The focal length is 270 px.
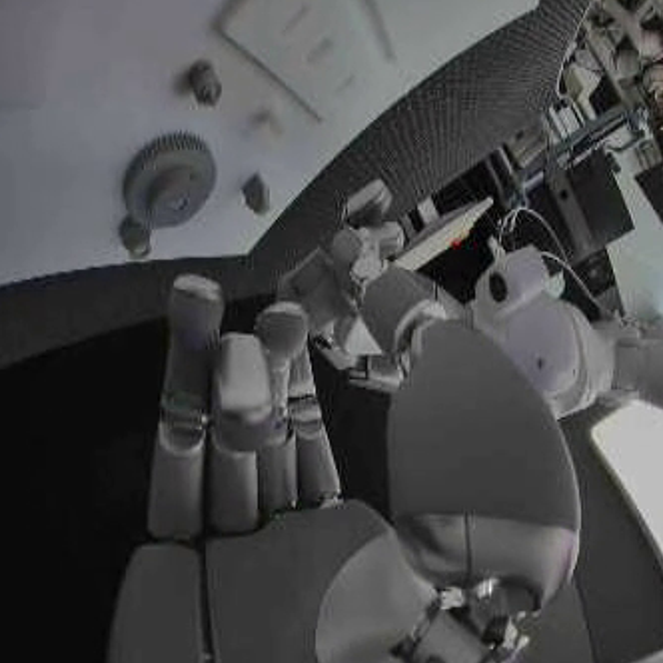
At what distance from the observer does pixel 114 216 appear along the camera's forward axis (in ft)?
0.469

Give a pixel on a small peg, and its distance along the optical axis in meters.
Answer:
[204, 80], 0.102 meters

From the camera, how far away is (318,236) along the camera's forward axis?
0.449 m

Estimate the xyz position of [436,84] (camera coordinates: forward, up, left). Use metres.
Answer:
(0.217, 0.201, -0.103)

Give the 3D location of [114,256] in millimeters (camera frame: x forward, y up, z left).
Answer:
(172, 49, 172)

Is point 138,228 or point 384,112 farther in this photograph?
point 384,112

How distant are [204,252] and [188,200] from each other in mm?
116

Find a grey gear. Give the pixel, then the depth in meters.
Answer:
(172, 178), 0.136 meters

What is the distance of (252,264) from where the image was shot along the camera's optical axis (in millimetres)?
385

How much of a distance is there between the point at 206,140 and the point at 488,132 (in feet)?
1.555

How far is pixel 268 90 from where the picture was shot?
0.466ft

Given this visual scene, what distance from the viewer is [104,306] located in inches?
8.42

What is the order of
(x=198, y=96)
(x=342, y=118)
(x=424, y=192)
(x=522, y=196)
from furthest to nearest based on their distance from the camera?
(x=522, y=196), (x=424, y=192), (x=342, y=118), (x=198, y=96)

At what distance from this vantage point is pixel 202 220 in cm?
21.7

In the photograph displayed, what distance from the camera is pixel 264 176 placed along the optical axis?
0.720 ft

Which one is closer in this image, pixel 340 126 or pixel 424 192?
pixel 340 126

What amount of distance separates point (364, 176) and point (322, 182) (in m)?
0.073

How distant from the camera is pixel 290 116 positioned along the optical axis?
0.568ft

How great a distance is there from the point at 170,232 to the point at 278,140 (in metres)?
0.108
